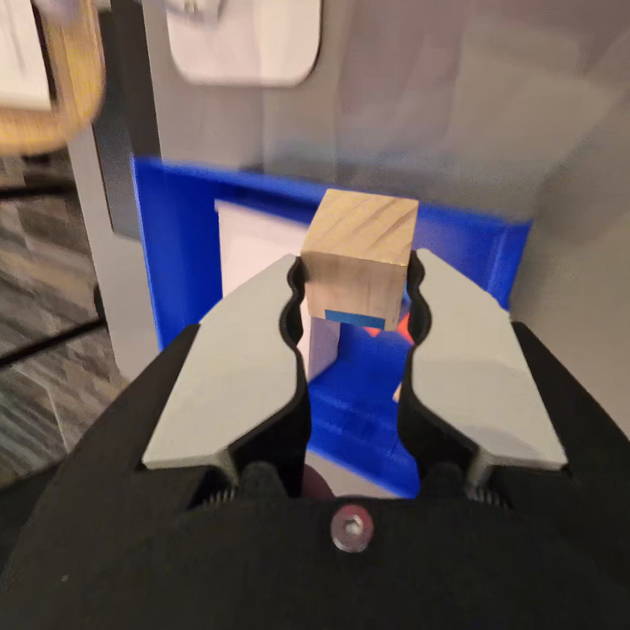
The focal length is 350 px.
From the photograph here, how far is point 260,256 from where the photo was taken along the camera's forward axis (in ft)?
1.045

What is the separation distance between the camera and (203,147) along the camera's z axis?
374 millimetres

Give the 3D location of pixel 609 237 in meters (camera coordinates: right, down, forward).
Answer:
(0.203, -0.054, 0.214)

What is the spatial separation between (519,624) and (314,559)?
0.082ft

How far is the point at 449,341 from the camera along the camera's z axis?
0.272 feet

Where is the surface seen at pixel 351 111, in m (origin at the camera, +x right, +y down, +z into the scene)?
(0.033, -0.169, 0.274)

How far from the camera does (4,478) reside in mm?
4550

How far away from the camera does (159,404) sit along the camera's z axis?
0.077m

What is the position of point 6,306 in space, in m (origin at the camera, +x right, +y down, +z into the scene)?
(-2.144, -0.097, 2.791)

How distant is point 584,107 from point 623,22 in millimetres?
45

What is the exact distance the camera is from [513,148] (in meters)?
0.223

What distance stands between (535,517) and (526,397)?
24mm

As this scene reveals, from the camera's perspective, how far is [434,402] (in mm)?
70

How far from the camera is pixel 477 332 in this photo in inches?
3.33

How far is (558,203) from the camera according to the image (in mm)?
222
